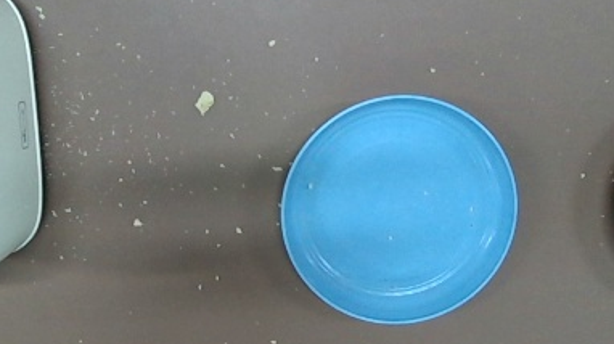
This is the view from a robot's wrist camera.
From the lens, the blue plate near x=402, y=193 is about 54 cm away.
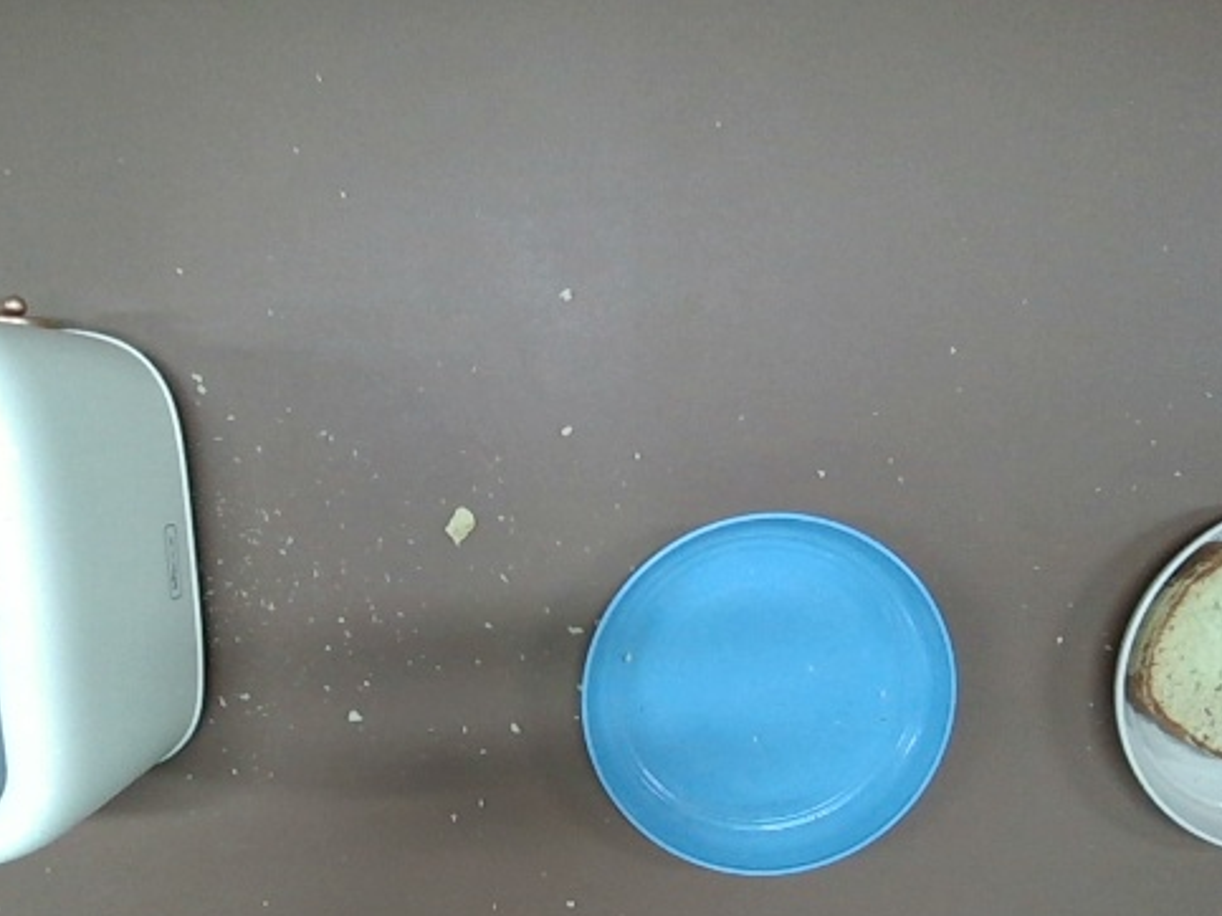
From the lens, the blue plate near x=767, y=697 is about 54 cm away.
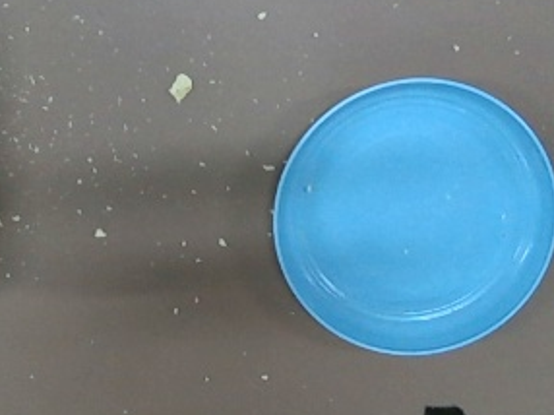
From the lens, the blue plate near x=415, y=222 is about 54 cm away.
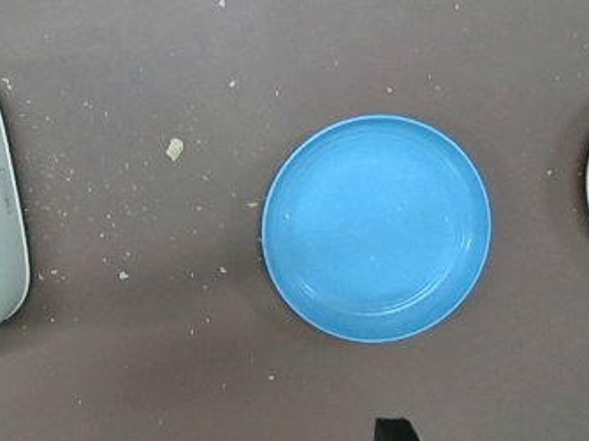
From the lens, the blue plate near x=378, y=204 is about 60 cm away.
